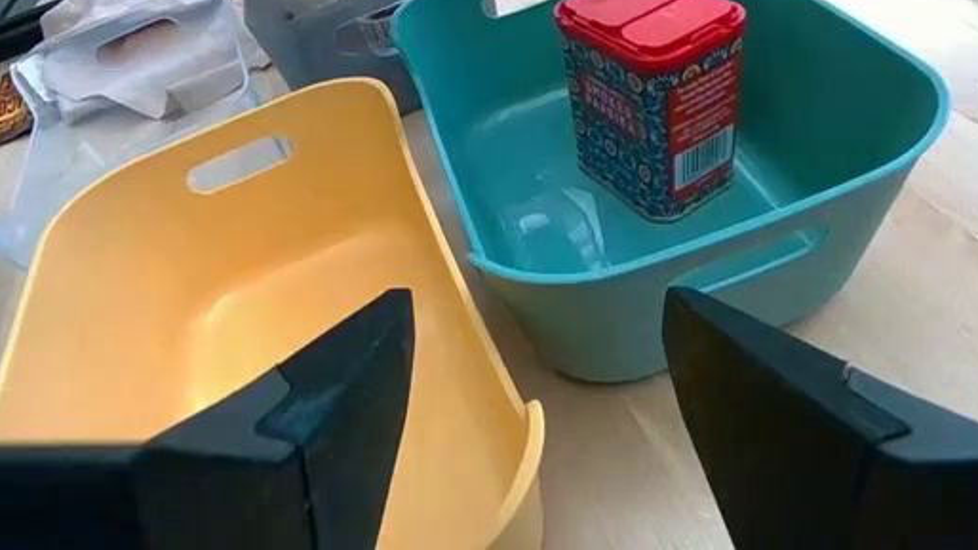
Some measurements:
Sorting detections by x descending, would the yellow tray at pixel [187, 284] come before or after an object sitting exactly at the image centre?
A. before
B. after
B
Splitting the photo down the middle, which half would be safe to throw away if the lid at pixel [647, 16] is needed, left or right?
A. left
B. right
A
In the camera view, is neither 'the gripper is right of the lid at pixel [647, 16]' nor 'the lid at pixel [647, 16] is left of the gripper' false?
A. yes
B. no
B
